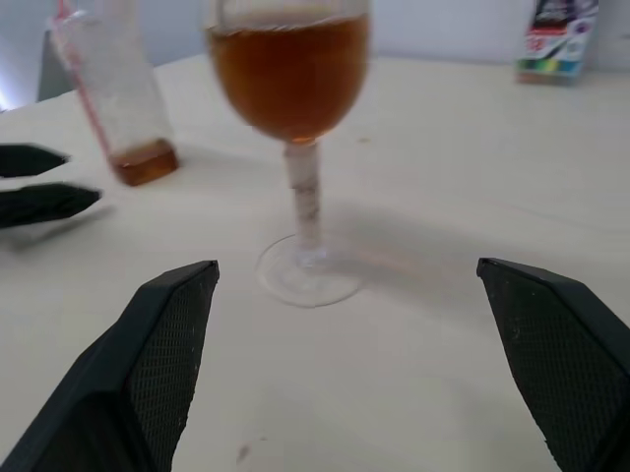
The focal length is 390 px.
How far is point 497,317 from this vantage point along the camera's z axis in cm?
9.4

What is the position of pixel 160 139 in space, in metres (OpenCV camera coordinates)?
(-0.133, -0.087, 0.344)

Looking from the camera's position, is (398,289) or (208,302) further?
(398,289)

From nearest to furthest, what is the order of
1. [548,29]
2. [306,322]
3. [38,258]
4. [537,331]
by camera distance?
1. [537,331]
2. [306,322]
3. [38,258]
4. [548,29]

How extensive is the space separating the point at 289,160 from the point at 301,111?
0.109 ft

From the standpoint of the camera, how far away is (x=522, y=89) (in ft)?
1.517

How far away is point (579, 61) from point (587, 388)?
0.513 metres

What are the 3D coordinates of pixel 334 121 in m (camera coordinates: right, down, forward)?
(0.011, -0.052, 0.175)

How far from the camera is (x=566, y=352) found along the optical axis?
68mm

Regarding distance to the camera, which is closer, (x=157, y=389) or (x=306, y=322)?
(x=157, y=389)

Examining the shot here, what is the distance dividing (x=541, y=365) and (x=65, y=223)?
0.324 m

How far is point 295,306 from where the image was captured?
20.6 cm

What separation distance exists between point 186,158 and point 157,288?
33.1cm

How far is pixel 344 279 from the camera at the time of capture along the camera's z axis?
21.9 cm

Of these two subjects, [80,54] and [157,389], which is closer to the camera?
[157,389]

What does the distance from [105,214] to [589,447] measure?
32.1 cm

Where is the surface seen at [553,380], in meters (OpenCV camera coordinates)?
(0.045, 0.027, 0.072)

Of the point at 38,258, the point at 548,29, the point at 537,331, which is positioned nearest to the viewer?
the point at 537,331

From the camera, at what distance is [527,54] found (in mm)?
468

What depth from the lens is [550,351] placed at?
0.073 m

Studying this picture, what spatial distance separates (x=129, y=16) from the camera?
288 mm

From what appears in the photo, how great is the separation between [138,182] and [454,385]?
30.5 centimetres

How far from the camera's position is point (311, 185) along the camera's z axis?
0.201 m
